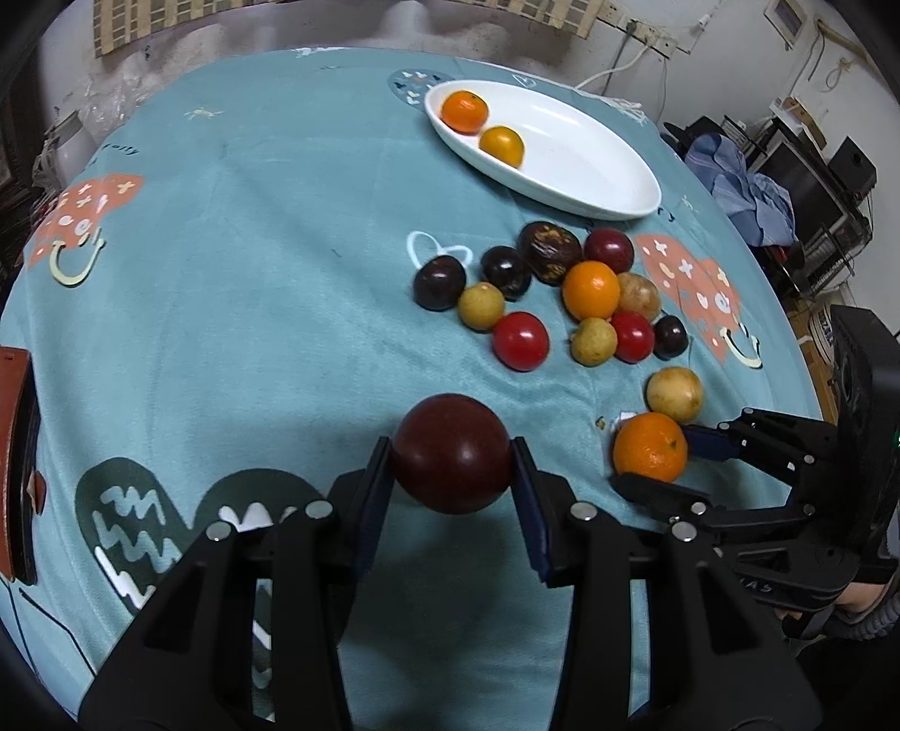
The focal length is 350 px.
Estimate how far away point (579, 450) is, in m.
0.17
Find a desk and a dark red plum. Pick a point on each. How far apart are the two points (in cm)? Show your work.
Desk: pixel (225, 252), depth ~ 17.2 cm
Dark red plum: pixel (450, 452), depth ~ 10.1 cm
Gap in the image plane ~ 16.5 cm
Depth gap = 17.2 - 10.1 = 7.1 cm
Distance = sqrt(gap in the image plane**2 + depth gap**2) = sqrt(16.5**2 + 7.1**2) = 18.0 cm
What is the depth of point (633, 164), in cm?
31.4
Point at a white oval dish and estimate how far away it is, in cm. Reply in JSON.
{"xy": [607, 185], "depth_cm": 30.4}
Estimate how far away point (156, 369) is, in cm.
13.2
